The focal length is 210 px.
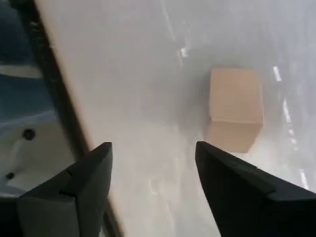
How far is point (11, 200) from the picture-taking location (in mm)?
33

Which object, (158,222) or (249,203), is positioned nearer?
(249,203)

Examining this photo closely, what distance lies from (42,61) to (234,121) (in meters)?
0.167

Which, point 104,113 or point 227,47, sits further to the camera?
point 104,113

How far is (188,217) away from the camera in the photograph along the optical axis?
191 mm

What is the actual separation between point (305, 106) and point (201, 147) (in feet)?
0.315

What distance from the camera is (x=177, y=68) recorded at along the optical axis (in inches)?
6.38

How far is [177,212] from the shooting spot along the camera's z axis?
0.192 meters

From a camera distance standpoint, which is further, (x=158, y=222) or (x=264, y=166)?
(x=158, y=222)

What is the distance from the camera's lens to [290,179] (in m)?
0.165

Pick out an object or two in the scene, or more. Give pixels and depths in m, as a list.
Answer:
- tan block [234, 106]: 0.138 m

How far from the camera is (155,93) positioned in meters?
0.170

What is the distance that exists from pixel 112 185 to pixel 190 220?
77mm

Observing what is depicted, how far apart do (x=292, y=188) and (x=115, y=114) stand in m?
0.141

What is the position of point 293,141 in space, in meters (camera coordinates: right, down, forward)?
(0.096, 0.016, 0.159)

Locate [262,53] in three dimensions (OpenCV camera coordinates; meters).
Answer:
(0.070, -0.044, 0.149)

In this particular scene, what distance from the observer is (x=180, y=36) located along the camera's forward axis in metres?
0.156

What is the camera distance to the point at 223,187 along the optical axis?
0.082 meters
